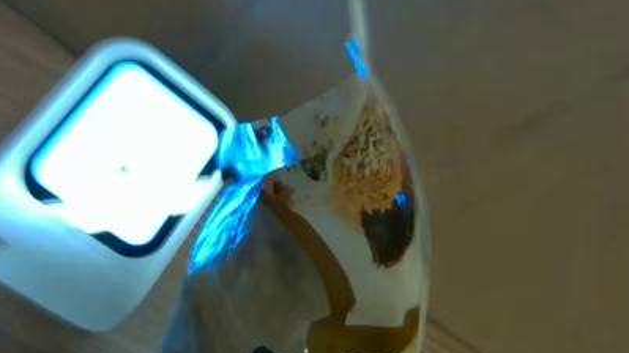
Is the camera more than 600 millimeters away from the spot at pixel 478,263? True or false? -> False
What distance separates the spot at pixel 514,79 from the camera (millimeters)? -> 256 millimeters
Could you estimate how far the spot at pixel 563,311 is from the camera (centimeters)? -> 37.7 centimeters
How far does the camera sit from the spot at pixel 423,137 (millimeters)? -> 305 millimeters
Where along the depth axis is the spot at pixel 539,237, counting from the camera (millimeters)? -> 330 millimeters
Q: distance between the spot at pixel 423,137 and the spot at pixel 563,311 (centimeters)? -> 18.7 centimeters
